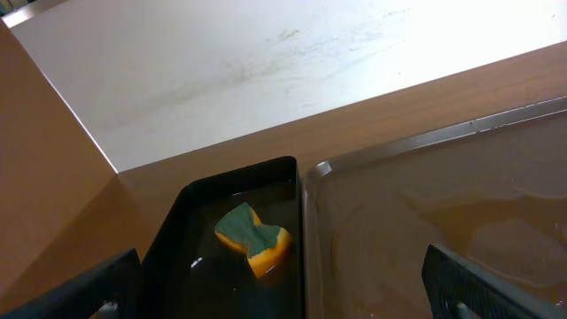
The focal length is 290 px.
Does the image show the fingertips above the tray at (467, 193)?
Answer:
no
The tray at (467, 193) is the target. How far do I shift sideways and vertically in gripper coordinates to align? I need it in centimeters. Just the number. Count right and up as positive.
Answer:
+19.3, -9.2
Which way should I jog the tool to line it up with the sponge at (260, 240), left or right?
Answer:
left
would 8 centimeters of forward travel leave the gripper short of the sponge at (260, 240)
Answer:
yes
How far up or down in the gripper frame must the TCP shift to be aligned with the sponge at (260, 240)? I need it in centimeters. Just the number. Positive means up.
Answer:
-14.7
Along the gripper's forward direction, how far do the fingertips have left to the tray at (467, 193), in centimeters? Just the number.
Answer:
18.4
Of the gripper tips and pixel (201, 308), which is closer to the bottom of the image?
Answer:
pixel (201, 308)
